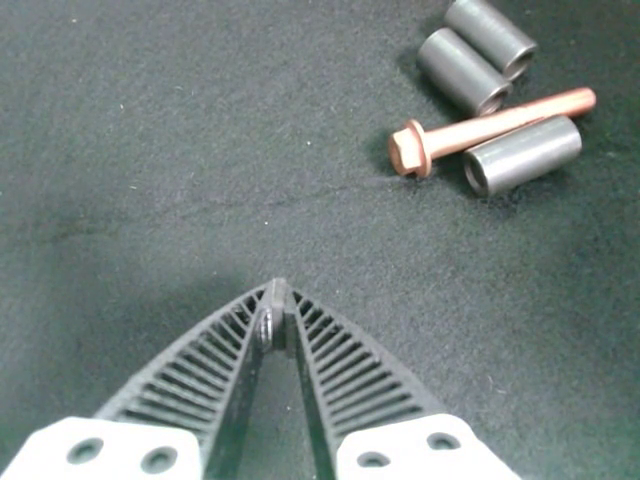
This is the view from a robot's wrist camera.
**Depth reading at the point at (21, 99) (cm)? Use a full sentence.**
The camera's distance to the point at (21, 99) comes out to 19.5 centimetres.

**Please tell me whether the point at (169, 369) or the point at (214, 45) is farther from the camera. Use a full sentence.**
Between the point at (169, 369) and the point at (214, 45), the one lying at greater depth is the point at (214, 45).

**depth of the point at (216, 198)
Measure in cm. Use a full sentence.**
Judging by eye, the point at (216, 198) is 16.9 centimetres from the camera.

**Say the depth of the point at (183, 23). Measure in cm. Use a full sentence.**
The point at (183, 23) is at a depth of 19.7 centimetres.

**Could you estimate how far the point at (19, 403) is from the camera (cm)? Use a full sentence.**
The point at (19, 403) sits 15.3 centimetres from the camera.

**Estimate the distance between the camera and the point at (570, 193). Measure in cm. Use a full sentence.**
From the viewpoint of this photo, the point at (570, 193) is 15.4 centimetres away.

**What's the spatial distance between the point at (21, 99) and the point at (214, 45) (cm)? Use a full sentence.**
In the real scene, the point at (21, 99) and the point at (214, 45) are separated by 8.6 centimetres, point to point.

